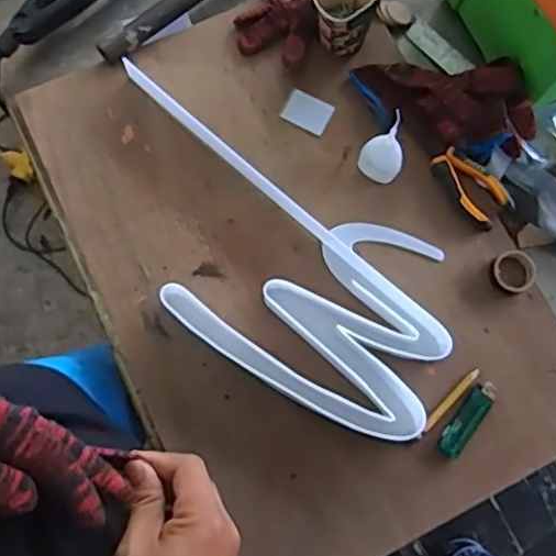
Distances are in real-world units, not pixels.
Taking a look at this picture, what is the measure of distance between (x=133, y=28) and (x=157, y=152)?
5.51 inches

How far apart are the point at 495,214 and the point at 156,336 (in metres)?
0.39

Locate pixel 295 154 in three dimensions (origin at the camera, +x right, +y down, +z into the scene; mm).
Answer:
(19, -138, 727)

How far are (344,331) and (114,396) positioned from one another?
24.6 centimetres

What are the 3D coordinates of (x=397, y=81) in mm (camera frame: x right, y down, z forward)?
(131, -216, 709)

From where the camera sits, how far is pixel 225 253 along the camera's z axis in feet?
2.33

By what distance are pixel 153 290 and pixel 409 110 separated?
33.5cm

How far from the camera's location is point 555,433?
66.1 cm

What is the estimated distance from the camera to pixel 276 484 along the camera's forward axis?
2.166 ft

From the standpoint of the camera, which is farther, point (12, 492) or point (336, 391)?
point (336, 391)

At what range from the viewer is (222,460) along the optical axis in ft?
2.19

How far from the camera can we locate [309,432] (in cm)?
66.8

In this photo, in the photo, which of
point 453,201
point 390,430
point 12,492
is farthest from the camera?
point 453,201

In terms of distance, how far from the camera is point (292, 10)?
720 millimetres

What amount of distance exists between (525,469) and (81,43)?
67.5 centimetres

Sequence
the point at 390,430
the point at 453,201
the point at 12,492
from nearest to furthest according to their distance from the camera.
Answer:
1. the point at 12,492
2. the point at 390,430
3. the point at 453,201

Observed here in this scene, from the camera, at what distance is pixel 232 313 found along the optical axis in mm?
690

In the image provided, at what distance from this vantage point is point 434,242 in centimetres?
70.9

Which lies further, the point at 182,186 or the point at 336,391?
the point at 182,186

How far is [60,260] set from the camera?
1448 millimetres

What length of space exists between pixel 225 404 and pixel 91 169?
11.29 inches

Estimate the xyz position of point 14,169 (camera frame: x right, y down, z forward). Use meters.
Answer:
(-0.582, -0.241, 1.472)
